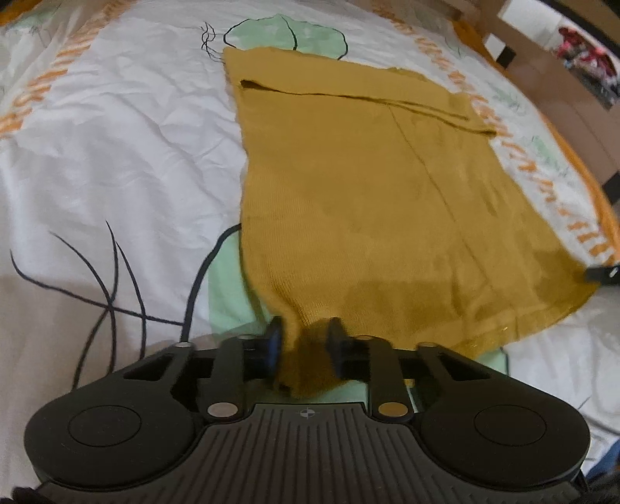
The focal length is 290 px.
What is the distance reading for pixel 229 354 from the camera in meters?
0.087

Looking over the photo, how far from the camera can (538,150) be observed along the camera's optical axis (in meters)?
0.465

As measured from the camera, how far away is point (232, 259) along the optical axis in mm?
173

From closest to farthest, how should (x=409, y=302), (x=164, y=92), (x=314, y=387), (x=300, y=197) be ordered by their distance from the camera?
(x=314, y=387) < (x=409, y=302) < (x=300, y=197) < (x=164, y=92)

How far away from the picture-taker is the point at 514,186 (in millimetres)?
325

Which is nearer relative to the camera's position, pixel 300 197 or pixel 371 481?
pixel 371 481

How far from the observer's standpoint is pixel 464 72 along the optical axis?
0.556 m

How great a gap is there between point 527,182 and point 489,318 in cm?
31.1

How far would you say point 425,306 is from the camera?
0.620 ft

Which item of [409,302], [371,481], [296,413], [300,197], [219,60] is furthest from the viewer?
[219,60]

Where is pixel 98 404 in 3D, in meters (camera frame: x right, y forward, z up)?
(-0.052, 0.051, -0.037)

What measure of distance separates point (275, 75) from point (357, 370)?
0.344 meters

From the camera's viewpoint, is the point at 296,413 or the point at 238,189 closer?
the point at 296,413

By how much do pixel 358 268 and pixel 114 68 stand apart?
1.296 feet

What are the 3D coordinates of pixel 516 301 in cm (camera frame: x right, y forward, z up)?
(19.3, 21.2, -3.9)

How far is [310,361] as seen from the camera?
0.143m

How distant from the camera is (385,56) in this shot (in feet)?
1.438

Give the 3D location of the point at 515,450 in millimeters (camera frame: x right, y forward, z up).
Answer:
(44, 38, -40)

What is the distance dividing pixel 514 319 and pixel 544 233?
0.598ft

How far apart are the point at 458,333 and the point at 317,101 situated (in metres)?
0.274

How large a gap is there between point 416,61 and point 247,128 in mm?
484

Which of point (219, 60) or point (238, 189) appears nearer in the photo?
point (238, 189)

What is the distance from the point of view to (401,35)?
0.581 meters
